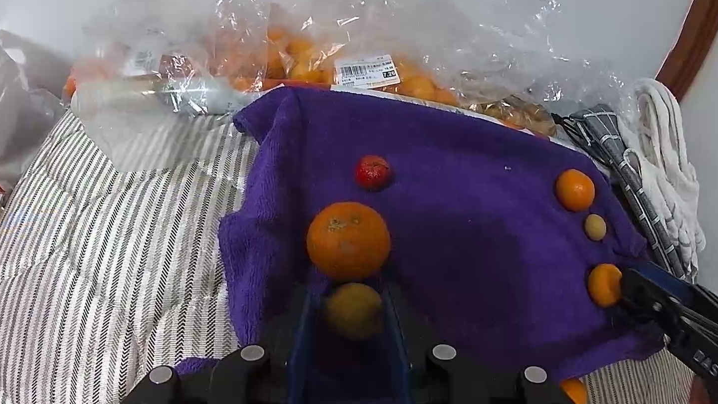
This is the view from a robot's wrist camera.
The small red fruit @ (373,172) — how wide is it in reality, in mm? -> approx. 24 millimeters
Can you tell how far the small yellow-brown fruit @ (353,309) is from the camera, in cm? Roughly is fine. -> approx. 12 centimeters
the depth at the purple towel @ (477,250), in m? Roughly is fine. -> approx. 0.19 meters
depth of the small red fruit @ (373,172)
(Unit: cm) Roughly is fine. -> approx. 19 centimeters
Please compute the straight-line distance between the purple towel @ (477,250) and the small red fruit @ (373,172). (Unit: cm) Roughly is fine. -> approx. 8 centimeters
